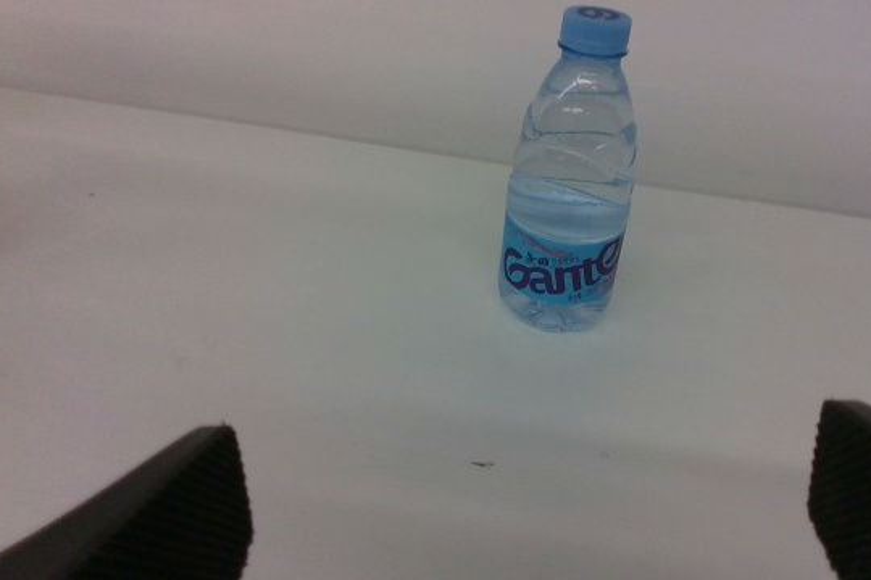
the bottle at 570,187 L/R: right
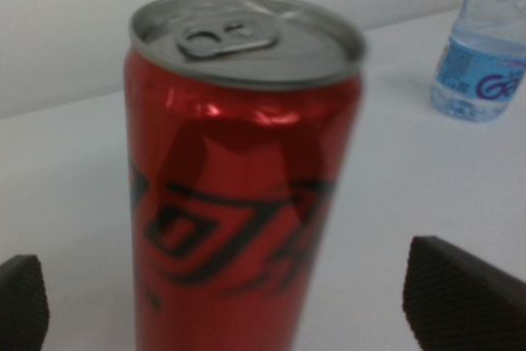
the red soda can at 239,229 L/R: right
